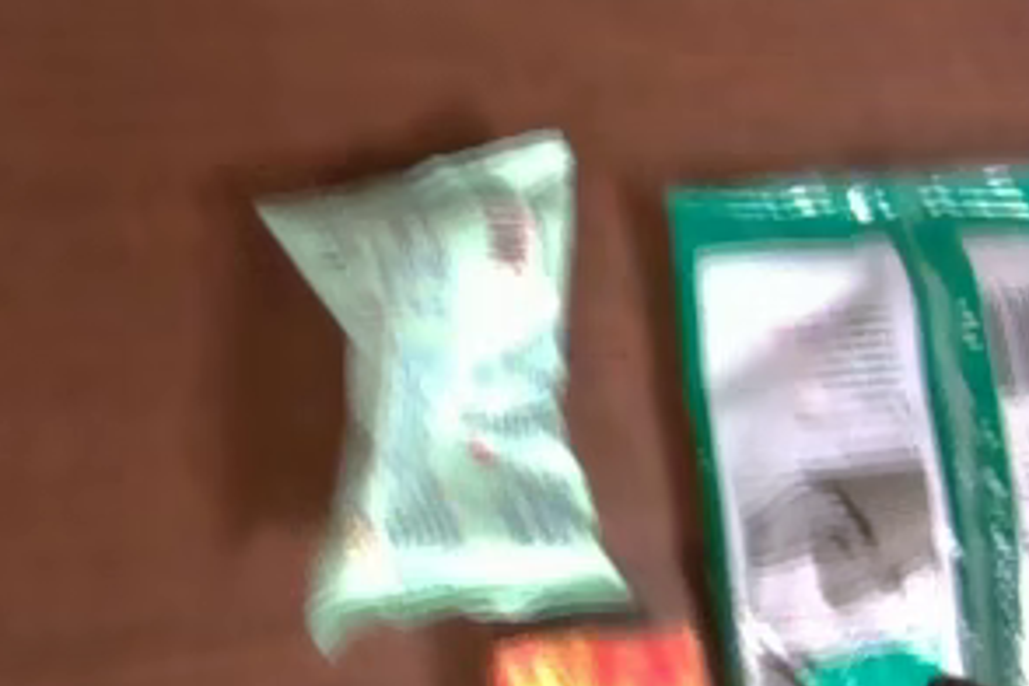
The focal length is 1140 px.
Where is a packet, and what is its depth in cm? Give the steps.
Location: (428, 246)
Edges: (412, 174), (469, 615)
Size in the image = sqrt((469 - 412)**2 + (615 - 174)**2) = 445 px
Real size ~ 11.5 cm
Distance = focal length * real size / size in the image = 1140 * 11.5 / 445 = 29.5 cm
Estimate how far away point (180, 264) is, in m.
0.319
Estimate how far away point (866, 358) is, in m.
0.317
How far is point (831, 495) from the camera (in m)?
0.309
